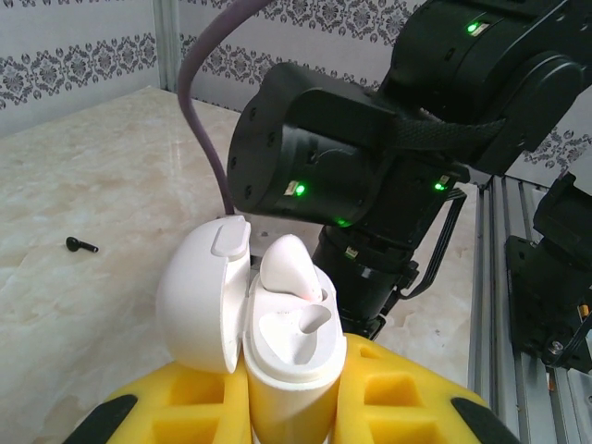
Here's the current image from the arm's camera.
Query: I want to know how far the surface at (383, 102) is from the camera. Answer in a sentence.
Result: From the viewpoint of this photo, the surface at (383, 102) is 17 cm away.
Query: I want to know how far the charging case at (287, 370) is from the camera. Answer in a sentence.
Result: From the viewpoint of this photo, the charging case at (287, 370) is 7 cm away.
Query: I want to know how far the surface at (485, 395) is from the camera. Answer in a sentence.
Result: From the viewpoint of this photo, the surface at (485, 395) is 32 cm away.
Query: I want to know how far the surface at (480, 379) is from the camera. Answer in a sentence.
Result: From the viewpoint of this photo, the surface at (480, 379) is 33 cm away.
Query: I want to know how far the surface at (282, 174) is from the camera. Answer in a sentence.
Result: From the viewpoint of this photo, the surface at (282, 174) is 15 cm away.
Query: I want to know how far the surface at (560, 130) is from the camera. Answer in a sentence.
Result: From the viewpoint of this photo, the surface at (560, 130) is 60 cm away.
